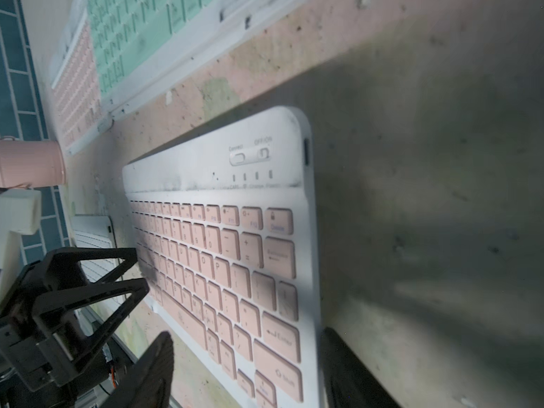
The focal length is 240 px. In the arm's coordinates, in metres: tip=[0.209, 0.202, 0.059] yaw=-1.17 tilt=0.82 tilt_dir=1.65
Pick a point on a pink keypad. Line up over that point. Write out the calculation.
Pink keypad: pixel (227, 264)
Going straight down, the gripper lands at: (273, 314)
Error right in the picture ≈ -0.035 m
Error up in the picture ≈ 0.009 m
Picture right, in the arm's axes = (cos(yaw), sin(yaw)) = (cos(-1.17), sin(-1.17)) = (0.390, -0.921)
Picture up, in the arm's axes = (-sin(yaw), cos(yaw)) = (0.921, 0.390)
Move = error right × picture right + error up × picture up = -0.035 × (0.390, -0.921) + 0.009 × (0.921, 0.390) = (-0.005, 0.036) m
Goal = tip + move = (0.209, 0.202) + (-0.005, 0.036) = (0.204, 0.238) m
Length of the move = √((-0.005)² + 0.036²) = 0.036 m
Lined up to begin with (within 0.02 m)? 0.036 ≥ 0.02, so no
